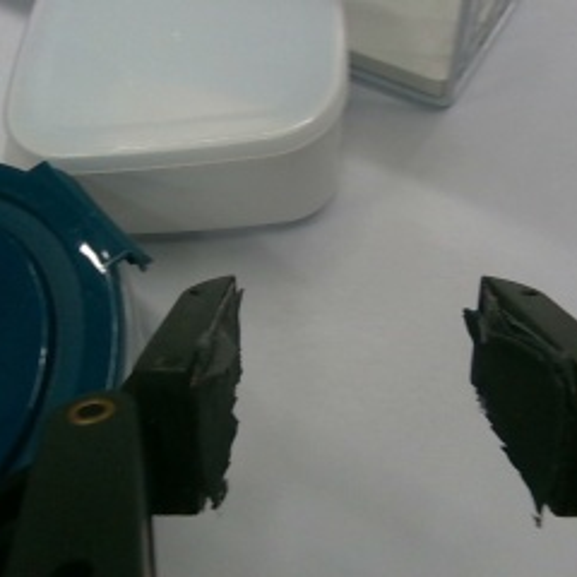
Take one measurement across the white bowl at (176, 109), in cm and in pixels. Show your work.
Physical size ~ 11.8 cm
Edges: (6, 117), (340, 117)
Size in pixels = 340 - 6 = 334 px
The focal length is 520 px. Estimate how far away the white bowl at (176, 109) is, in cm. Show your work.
Depth = focal length * physical size / size in pixels = 520 * 11.8 / 334 = 18.4 cm
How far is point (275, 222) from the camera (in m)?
0.219
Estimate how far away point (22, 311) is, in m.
0.147
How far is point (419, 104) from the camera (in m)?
0.250
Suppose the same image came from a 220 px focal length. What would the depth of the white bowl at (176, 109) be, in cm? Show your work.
Depth = focal length * physical size / size in pixels = 220 * 11.8 / 334 = 7.8 cm
